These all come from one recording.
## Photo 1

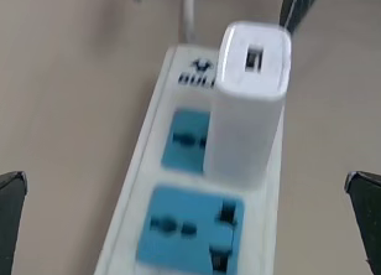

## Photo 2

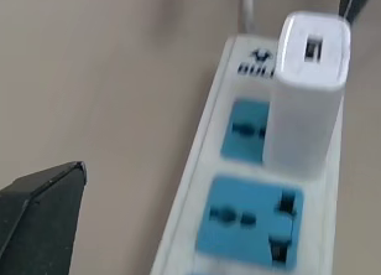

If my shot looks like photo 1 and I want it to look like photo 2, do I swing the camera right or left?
Left.

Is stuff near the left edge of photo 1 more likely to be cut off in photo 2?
No.

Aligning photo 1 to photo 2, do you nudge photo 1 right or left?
Right.

